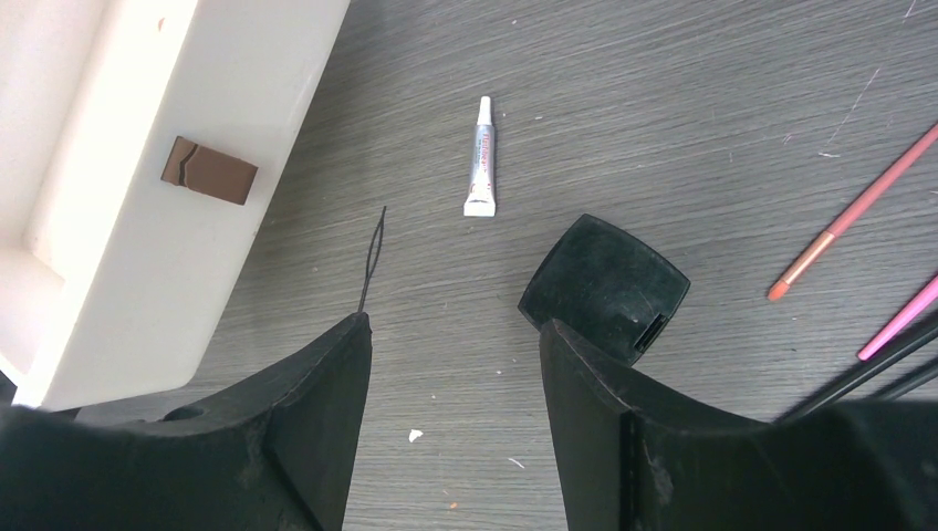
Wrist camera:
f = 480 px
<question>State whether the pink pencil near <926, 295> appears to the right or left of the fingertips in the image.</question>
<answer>Right.</answer>
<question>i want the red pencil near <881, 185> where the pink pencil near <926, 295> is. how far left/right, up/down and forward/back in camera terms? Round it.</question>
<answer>Right: 0.01 m / down: 0.05 m / back: 0.01 m.</answer>
